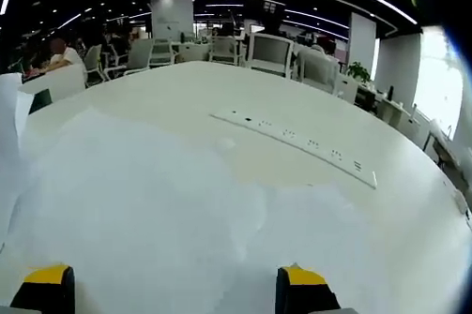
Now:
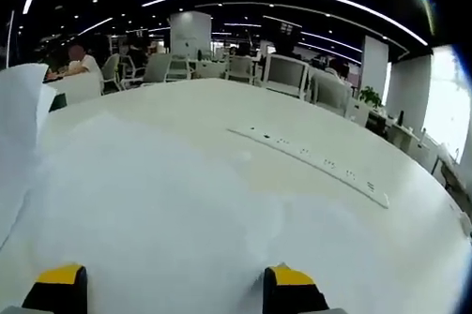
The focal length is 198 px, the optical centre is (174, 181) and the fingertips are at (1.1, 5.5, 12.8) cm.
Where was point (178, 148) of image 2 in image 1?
[161, 140]
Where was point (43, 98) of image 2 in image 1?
[20, 106]
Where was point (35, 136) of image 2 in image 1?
[16, 143]
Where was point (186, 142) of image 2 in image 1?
[168, 132]
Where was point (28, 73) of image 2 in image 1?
[4, 84]
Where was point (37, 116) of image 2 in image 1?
[16, 125]
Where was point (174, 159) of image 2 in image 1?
[157, 152]
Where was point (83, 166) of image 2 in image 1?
[70, 167]
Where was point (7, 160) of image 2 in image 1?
out of view
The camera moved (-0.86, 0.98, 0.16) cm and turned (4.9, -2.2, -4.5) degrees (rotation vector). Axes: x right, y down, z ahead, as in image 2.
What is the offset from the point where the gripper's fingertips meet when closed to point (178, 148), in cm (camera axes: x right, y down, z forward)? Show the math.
In image 1: (161, 140)
Lens distortion: small
Corrected for the turn = (161, 140) rotated by (-4.9, 2.2, 4.5) degrees = (171, 157)
Shift in y = 157 - 148 = 9 px, too small to triangulate
Estimated depth: about 25.8 cm
Right of the camera = (x - centre x) * depth / focal length = (178 - 174) * 25.8 / 198 = 0.5 cm
Down from the camera = (y - centre y) * depth / focal length = (148 - 181) * 25.8 / 198 = -4.3 cm
From the fingertips = (right, down, depth) - fingertips = (0.5, -4.3, 25.8) - (1.1, 5.5, 12.8) = (-0.6, -9.8, 13.0) cm
Between the fingers? no
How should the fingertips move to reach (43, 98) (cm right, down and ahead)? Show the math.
In image 1: (20, 106)
Lens distortion: too large to triangulate
Estimated depth: about 16.5 cm
Right of the camera: about -14.1 cm
Down from the camera: about -8.9 cm
From the fingertips = (right, down, depth) - fingertips = (-14.1, -8.9, 16.5) - (1.1, 5.5, 12.8) = (-15.2, -14.4, 3.7) cm
Between the fingers? no
